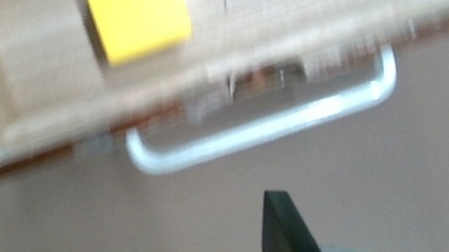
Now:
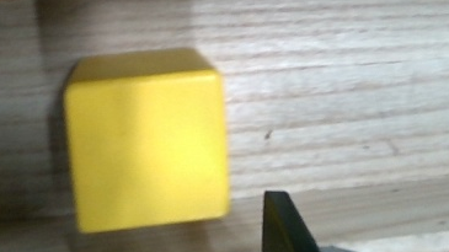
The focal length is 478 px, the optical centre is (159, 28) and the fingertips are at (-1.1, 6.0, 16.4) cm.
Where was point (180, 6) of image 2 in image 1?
out of view
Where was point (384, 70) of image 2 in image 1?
out of view
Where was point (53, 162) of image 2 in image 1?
[90, 43]
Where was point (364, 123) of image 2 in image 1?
out of view
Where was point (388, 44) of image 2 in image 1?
out of view
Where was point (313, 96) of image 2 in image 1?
out of view
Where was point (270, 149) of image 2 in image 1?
[228, 12]
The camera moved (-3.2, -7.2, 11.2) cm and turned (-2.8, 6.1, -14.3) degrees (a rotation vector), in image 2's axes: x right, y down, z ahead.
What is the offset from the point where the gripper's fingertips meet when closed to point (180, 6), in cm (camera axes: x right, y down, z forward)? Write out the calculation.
Match in image 1: out of view, so can't triangulate
Depth by eye ≈ 19.8 cm
Right of the camera = (x − centre x) × depth / focal length = (180 − 159) × 19.8 / 478 = 0.9 cm
Down from the camera = (y − centre y) × depth / focal length = (6 − 28) × 19.8 / 478 = -0.9 cm
From the fingertips = (right, down, depth) − fingertips = (0.9, -0.9, 19.8) − (-1.1, 6.0, 16.4) = (2.0, -6.9, 3.4) cm
Would the fingertips close on that exact spot? no
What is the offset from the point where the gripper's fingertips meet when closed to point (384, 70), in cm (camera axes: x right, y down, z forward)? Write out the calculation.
Match in image 1: out of view, so can't triangulate
Depth by eye ≈ 20.7 cm
Right of the camera = (x − centre x) × depth / focal length = (384 − 159) × 20.7 / 478 = 9.7 cm
Down from the camera = (y − centre y) × depth / focal length = (70 − 28) × 20.7 / 478 = 1.8 cm
From the fingertips = (right, down, depth) − fingertips = (9.7, 1.8, 20.7) − (-1.1, 6.0, 16.4) = (10.8, -4.2, 4.3) cm
Would the fingertips close on that exact spot? no
